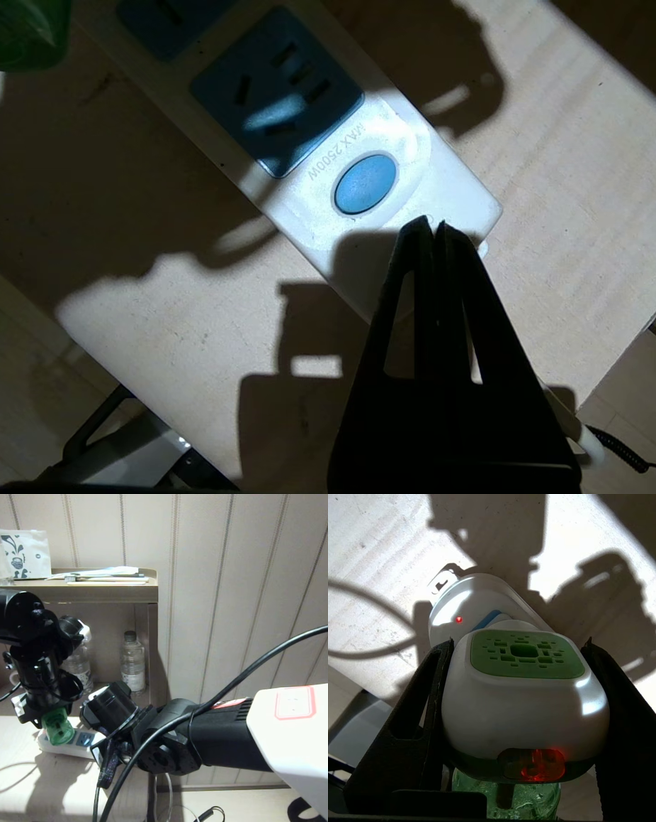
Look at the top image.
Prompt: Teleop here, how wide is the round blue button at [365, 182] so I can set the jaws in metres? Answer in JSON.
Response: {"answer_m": 0.014}

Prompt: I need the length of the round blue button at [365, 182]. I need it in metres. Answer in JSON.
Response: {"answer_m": 0.023}

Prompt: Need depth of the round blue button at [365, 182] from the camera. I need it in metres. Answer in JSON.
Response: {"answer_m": 0.140}

